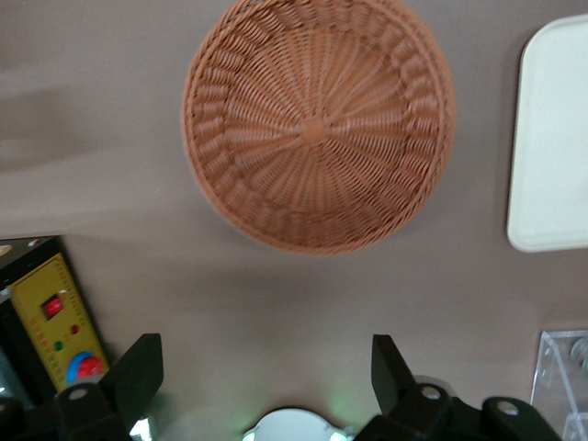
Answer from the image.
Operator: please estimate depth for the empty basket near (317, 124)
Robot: The camera is 17 in from the empty basket near (317, 124).
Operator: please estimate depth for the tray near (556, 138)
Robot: The camera is 16 in from the tray near (556, 138).
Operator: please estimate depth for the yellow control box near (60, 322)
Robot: The camera is 20 in from the yellow control box near (60, 322).
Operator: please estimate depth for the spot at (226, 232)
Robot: The camera is 20 in from the spot at (226, 232).
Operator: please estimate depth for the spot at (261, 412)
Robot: The camera is 25 in from the spot at (261, 412).
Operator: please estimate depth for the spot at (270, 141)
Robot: The camera is 17 in from the spot at (270, 141).
